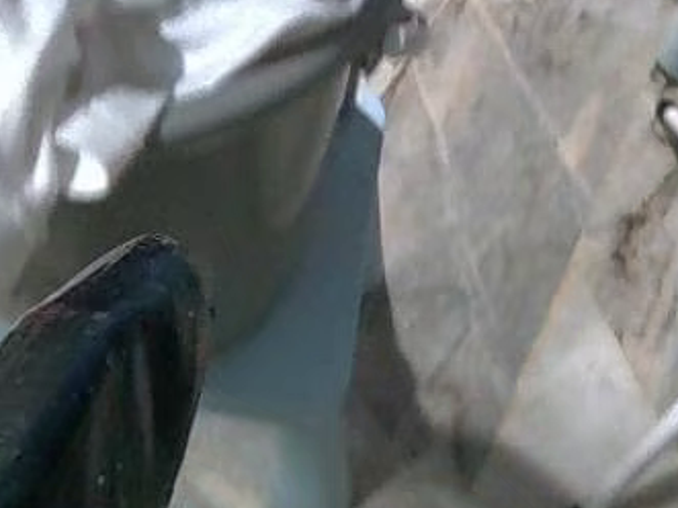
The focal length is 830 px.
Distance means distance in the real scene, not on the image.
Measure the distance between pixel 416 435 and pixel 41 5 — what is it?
0.631 metres

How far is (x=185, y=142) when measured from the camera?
270mm

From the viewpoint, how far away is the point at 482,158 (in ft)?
3.098

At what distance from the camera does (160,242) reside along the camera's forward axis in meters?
0.099

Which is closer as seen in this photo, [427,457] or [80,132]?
[80,132]

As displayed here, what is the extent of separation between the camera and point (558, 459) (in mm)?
808

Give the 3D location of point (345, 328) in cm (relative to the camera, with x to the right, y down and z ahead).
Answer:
(0.6, 5.1, 56.3)

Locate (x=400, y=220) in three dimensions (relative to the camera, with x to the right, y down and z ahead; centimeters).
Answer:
(6.9, -3.7, 90.4)

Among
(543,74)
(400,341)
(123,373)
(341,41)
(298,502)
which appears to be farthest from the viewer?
(543,74)

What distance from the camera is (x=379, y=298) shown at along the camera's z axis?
2.840 feet

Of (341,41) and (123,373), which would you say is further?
(341,41)

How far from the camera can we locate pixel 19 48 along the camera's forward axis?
248mm

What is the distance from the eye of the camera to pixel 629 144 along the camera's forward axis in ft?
3.193

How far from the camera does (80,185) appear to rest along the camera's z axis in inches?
9.88

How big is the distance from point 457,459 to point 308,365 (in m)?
0.314

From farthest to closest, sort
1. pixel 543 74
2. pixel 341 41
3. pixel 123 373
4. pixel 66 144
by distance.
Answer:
pixel 543 74 > pixel 341 41 > pixel 66 144 > pixel 123 373

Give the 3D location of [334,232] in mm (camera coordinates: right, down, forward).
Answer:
(-2, -15, 591)

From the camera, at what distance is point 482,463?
2.632 ft

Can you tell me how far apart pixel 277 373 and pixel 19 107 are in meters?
0.333

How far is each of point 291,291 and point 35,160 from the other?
0.327 meters

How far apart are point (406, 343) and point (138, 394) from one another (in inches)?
30.73

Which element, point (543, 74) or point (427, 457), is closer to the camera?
point (427, 457)

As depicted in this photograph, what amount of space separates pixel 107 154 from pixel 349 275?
33.9 centimetres
